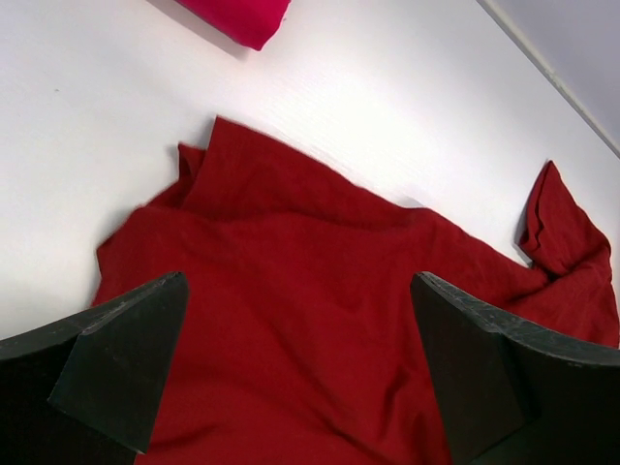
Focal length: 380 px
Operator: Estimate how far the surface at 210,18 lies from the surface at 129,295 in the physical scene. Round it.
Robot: 22cm
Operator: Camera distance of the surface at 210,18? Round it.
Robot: 26cm
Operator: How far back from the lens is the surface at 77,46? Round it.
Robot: 23cm
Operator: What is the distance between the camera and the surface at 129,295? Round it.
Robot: 11cm
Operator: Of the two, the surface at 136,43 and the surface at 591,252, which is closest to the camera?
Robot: The surface at 136,43
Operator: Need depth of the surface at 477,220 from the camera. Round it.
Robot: 39cm
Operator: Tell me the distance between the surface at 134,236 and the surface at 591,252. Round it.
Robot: 54cm
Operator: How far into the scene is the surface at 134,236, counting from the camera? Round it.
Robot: 22cm
